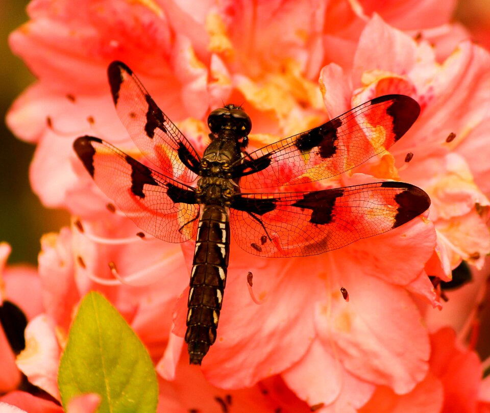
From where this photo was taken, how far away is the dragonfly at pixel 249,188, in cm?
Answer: 18.6
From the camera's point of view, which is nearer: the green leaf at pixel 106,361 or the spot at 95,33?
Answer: green leaf at pixel 106,361
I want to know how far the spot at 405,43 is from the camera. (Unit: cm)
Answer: 17.6
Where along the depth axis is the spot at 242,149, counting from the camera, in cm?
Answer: 18.3
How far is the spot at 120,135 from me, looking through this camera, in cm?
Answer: 20.5
